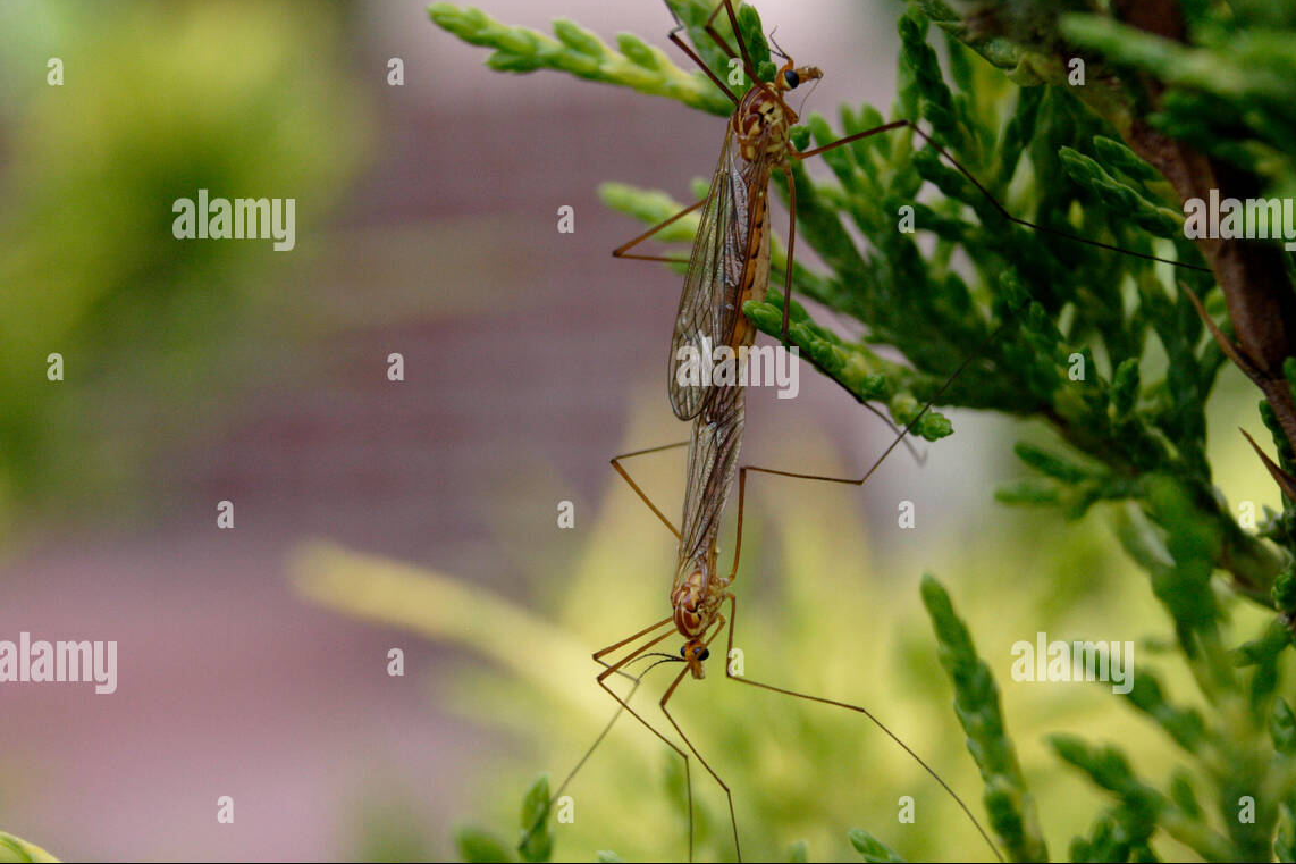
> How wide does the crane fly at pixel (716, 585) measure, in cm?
2.8 centimetres
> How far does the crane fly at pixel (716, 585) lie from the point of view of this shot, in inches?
3.4 inches
